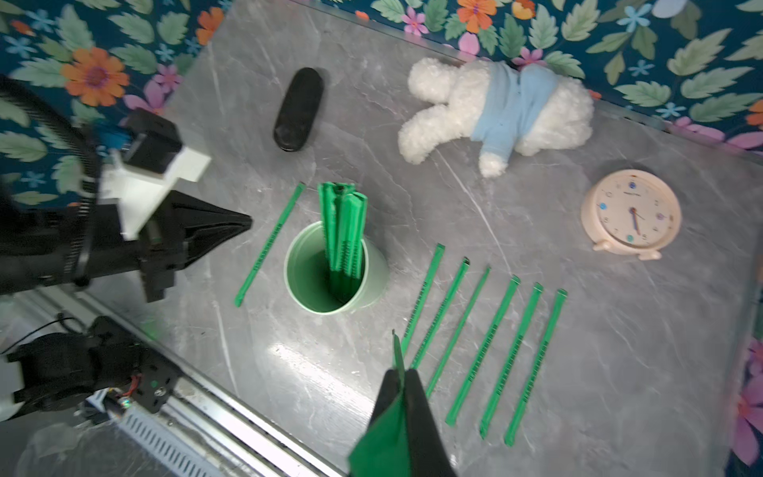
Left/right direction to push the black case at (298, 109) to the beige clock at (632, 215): right.
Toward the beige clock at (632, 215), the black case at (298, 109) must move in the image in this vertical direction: down.
